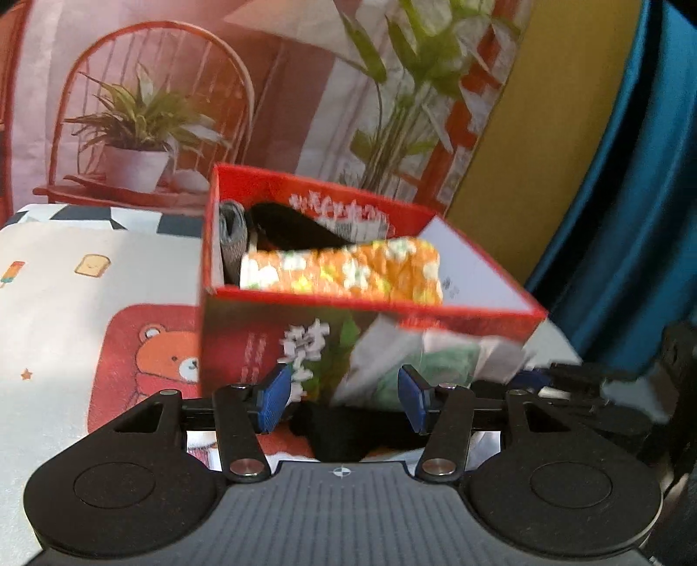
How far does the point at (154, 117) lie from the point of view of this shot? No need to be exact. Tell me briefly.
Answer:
It's 445 mm away.
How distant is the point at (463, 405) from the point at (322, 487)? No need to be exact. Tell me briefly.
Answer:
Around 51 mm, point to point.
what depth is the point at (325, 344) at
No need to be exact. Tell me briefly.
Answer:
That's 191 mm.
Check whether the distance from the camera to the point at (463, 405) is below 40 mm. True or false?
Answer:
false
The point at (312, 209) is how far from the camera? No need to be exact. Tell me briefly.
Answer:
368 mm from the camera.
